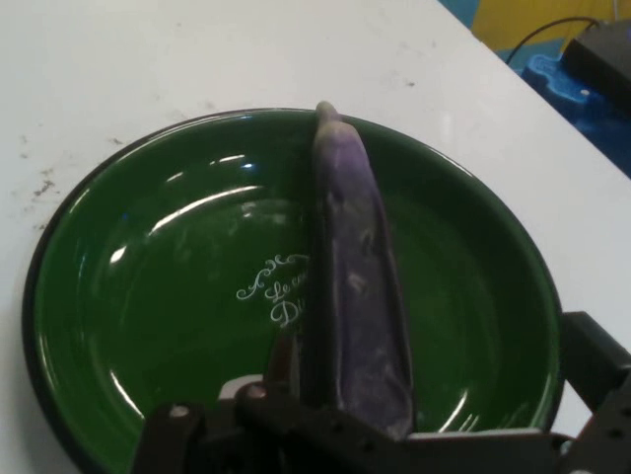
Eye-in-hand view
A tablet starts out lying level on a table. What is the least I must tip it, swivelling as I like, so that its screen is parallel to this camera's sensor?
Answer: 42 degrees
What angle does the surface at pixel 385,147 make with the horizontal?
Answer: 44 degrees
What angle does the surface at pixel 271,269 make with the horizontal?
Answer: 1 degree
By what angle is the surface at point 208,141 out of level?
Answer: 48 degrees
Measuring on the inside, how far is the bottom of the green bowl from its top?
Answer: 29 mm
